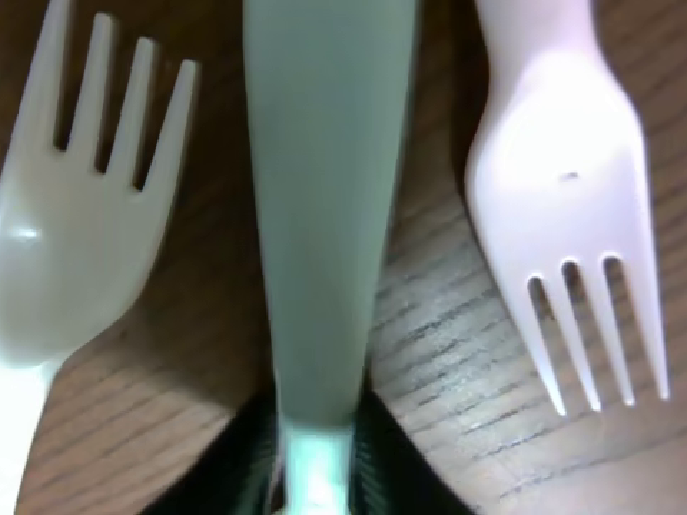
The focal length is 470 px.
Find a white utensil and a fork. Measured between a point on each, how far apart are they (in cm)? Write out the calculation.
White utensil: at (327, 49), depth ~ 6.5 cm
Fork: at (556, 169), depth ~ 7.2 cm
Difference across the image ~ 3.9 cm
Depth difference = 7.2 - 6.5 = 0.7 cm
Straight-line distance = sqrt(difference across the image**2 + depth difference**2) = sqrt(3.9**2 + 0.7**2) = 4.0 cm
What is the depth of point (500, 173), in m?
0.07
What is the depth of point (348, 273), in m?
0.08
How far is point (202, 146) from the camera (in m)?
0.07
